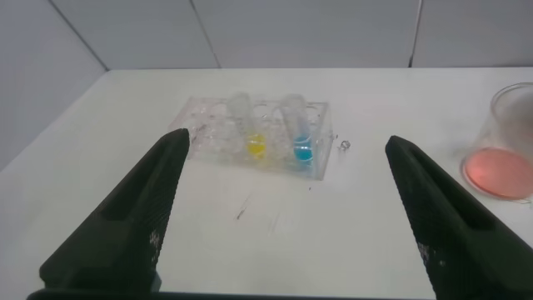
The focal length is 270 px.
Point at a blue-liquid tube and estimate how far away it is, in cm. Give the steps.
Pixel: (295, 123)
Endpoints: (288, 131), (309, 127)
Span in pixels = √((309 − 288)² + (131 − 127)²) = 21 px
Actual span ≈ 2.7 cm
Depth = focal length × actual span ÷ span in pixels = 270 × 2.7 ÷ 21 = 34.7 cm
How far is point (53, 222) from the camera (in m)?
0.468
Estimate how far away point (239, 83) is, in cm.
57.7
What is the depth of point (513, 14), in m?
0.368
